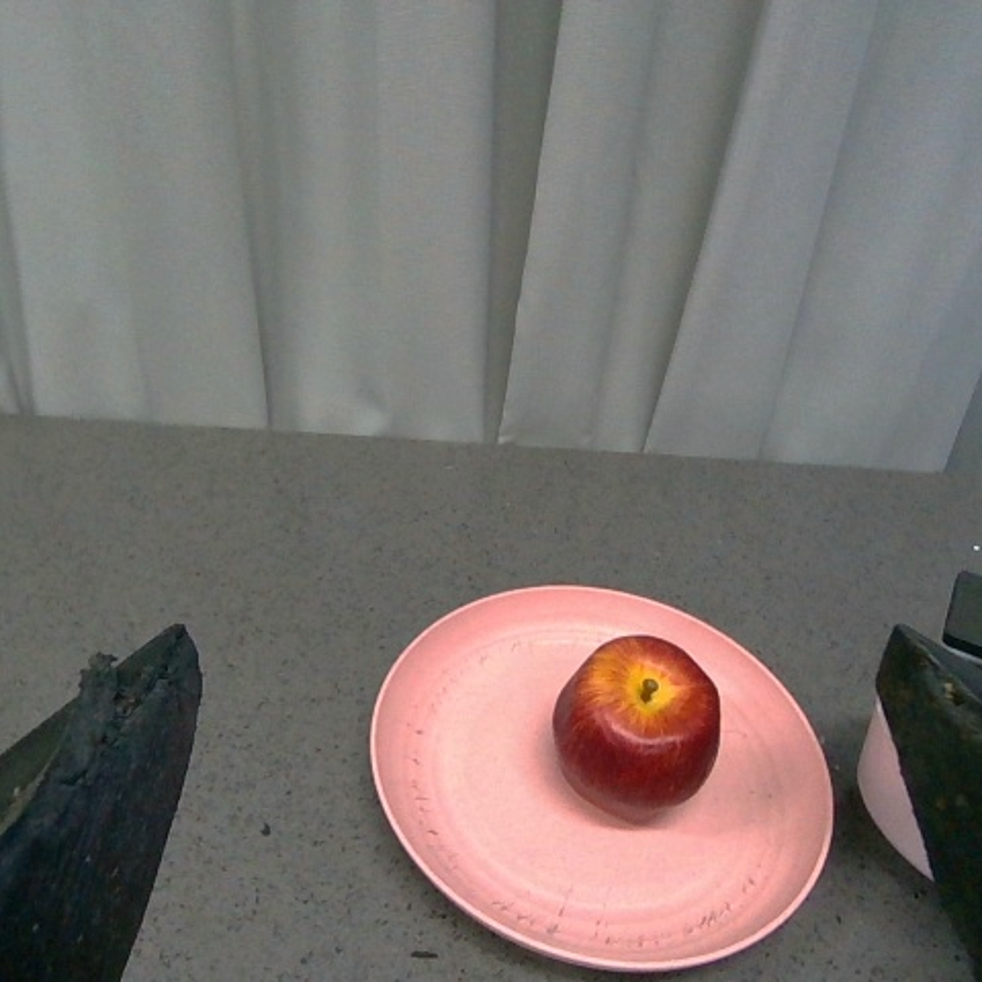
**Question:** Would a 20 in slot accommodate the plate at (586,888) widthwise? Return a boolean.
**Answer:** True

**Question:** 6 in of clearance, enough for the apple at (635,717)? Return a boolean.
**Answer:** True

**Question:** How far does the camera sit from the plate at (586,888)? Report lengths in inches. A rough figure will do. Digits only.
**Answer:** 14

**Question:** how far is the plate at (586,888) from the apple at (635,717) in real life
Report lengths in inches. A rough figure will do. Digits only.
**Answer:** 3

